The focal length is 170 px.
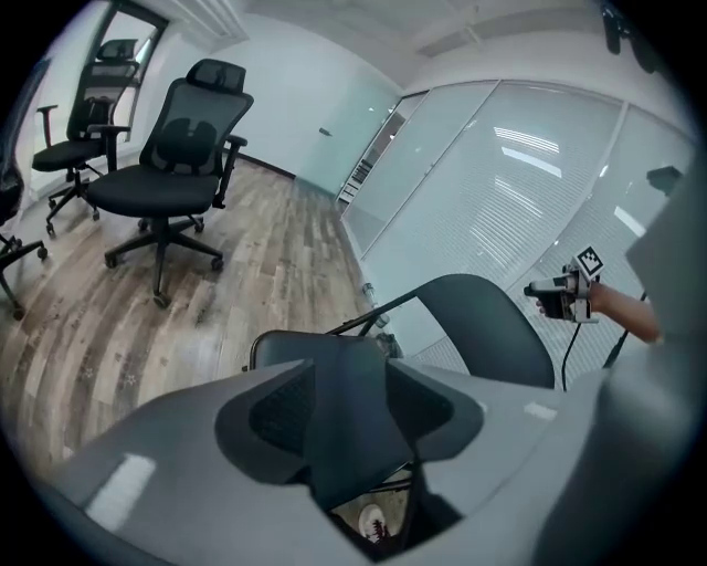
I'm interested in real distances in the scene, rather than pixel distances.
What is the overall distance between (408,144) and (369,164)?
1647 millimetres

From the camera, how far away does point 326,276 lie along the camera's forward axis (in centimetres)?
135.9

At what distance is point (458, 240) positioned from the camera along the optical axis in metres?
0.929

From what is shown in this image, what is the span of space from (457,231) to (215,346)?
1453mm

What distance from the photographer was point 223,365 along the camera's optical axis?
1.799ft

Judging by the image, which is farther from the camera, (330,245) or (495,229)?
(330,245)

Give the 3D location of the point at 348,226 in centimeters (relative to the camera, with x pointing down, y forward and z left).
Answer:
(-82.8, 239.4, 3.2)

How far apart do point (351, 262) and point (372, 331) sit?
0.844 m

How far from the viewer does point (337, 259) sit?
1.660 metres

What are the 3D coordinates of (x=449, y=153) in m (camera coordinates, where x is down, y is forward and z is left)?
(-1.082, 1.072, -0.823)

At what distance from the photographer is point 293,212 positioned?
1873 mm

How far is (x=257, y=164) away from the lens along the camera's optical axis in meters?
2.490

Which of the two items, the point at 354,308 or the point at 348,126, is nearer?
the point at 354,308

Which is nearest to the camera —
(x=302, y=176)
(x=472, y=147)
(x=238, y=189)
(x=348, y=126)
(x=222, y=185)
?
(x=222, y=185)

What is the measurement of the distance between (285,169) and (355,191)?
1506mm

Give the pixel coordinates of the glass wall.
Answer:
[520,187]

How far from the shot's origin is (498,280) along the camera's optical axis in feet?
2.238

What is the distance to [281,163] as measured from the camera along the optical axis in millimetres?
2593
